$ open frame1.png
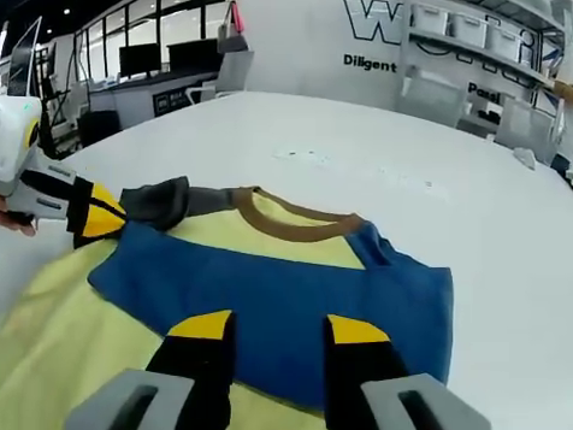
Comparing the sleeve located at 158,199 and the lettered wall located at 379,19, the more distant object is the lettered wall.
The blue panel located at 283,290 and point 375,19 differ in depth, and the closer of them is the blue panel located at 283,290.
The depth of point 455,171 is 41.2 cm.
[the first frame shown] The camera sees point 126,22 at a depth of 302.2 cm.
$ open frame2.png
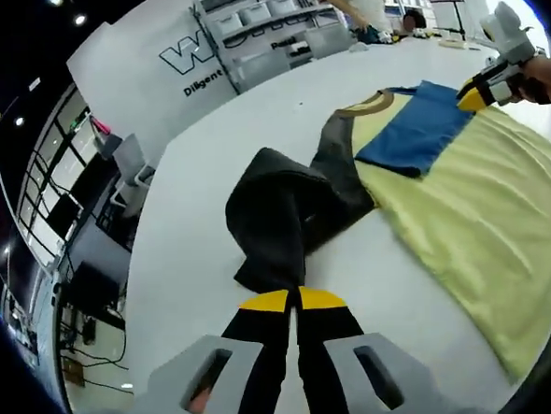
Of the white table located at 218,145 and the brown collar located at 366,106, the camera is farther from the white table.
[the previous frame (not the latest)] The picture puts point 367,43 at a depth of 197.1 cm.
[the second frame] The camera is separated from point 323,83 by 48.2 cm.
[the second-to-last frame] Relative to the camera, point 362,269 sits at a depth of 21.1 cm.
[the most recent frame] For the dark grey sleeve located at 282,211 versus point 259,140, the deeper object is point 259,140.
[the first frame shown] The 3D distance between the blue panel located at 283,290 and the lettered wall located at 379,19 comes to 265.5 cm.
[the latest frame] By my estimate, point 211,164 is 40.2 cm from the camera.
